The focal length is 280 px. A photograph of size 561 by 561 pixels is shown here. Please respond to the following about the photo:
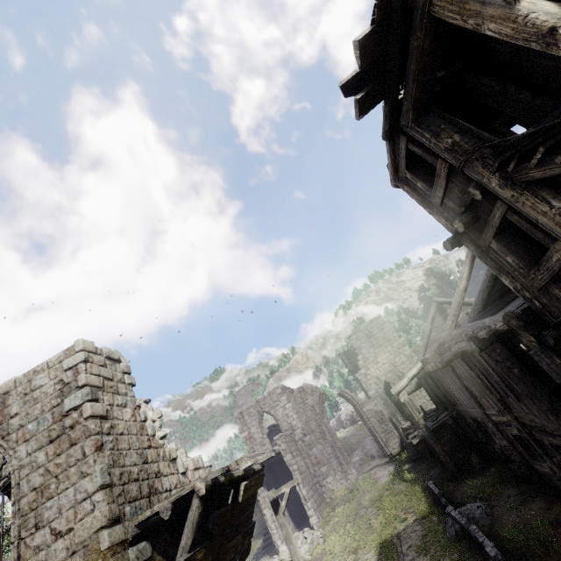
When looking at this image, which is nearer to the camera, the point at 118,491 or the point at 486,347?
the point at 118,491

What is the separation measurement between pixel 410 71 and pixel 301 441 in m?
29.1

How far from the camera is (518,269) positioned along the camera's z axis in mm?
6000

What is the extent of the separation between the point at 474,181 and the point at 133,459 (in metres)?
10.8

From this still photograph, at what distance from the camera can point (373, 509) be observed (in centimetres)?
1722

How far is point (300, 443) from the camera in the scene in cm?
2695

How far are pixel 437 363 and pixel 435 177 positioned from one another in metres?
9.96

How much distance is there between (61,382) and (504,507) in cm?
1593

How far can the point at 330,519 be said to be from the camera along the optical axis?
2027 cm

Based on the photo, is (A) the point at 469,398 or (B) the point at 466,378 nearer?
(B) the point at 466,378

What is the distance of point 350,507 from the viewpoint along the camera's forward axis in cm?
1977

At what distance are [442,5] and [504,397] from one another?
34.9ft

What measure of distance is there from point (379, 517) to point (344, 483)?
10.8 meters

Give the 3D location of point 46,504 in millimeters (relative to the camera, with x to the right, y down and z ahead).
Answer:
(-5345, 5106, 6395)

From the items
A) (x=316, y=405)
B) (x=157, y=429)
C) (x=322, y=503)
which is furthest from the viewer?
(x=316, y=405)

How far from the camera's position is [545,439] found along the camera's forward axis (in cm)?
809

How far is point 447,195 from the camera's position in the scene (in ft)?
22.6

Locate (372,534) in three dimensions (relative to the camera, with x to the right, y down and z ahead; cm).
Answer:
(479, 1327, 1467)

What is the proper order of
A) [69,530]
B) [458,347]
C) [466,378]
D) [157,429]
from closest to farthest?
[69,530]
[458,347]
[466,378]
[157,429]

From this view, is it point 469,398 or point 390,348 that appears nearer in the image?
point 469,398

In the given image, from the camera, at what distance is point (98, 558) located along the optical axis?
18.7 ft

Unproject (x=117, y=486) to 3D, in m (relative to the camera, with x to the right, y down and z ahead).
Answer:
(-3.93, 4.97, 6.79)

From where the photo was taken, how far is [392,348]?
28891 mm
